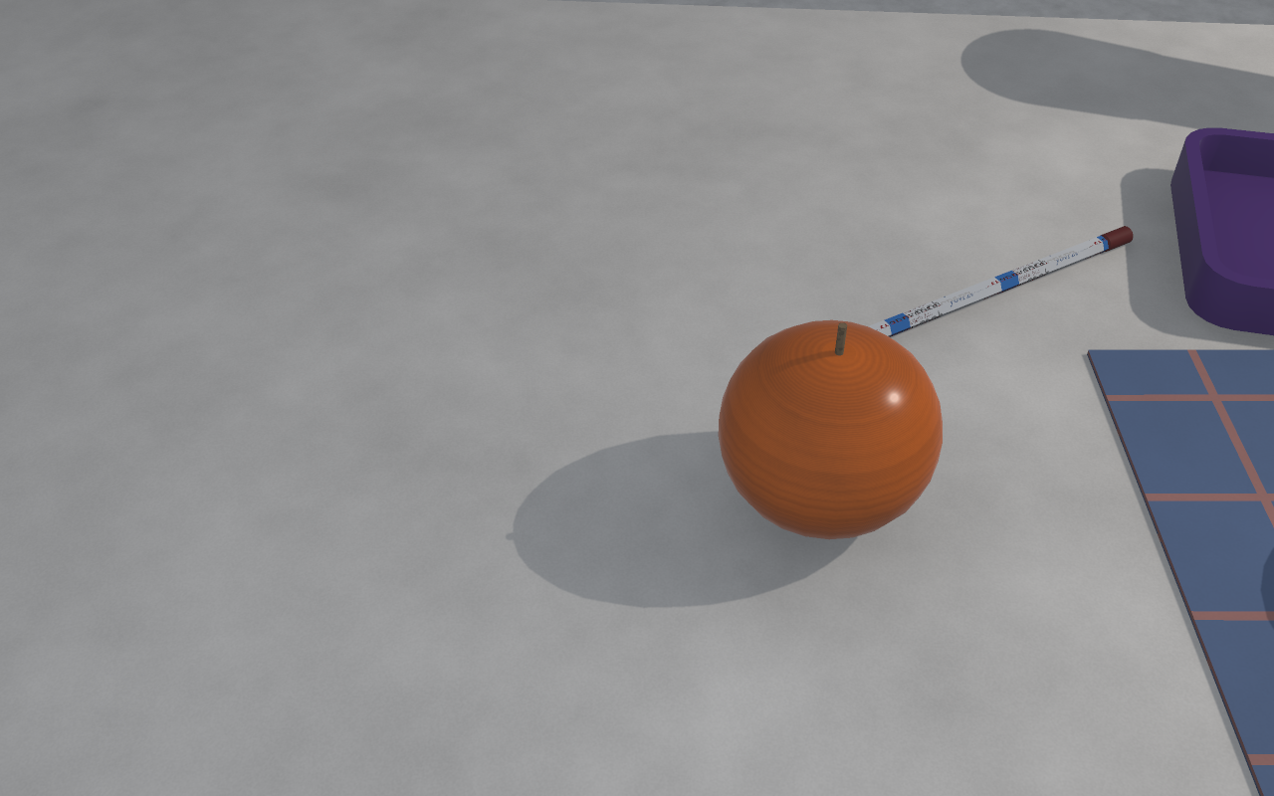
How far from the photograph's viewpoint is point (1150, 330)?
1.424ft

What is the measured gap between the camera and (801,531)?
0.35 m

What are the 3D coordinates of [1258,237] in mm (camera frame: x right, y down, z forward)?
(247, -64, 466)

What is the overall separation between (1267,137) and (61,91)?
21.85 inches

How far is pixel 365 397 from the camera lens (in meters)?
0.42

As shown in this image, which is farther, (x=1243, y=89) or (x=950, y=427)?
(x=1243, y=89)

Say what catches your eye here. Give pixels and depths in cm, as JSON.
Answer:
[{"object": "pencil", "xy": [1003, 283], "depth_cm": 44.7}]

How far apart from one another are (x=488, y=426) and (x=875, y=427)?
0.464ft

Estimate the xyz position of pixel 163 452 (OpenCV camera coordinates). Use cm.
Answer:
(-16.0, 1.8, 39.8)

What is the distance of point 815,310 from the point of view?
0.45 meters

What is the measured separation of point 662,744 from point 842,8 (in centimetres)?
260.7

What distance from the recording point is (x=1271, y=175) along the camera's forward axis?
0.50 metres

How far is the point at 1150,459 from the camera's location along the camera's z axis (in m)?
0.39

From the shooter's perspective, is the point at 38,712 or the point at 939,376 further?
the point at 939,376

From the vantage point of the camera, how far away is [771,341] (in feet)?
1.14

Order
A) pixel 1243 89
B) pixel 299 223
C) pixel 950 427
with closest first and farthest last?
pixel 950 427, pixel 299 223, pixel 1243 89

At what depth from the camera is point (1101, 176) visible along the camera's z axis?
1.667 feet

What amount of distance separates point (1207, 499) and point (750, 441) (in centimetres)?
15.4
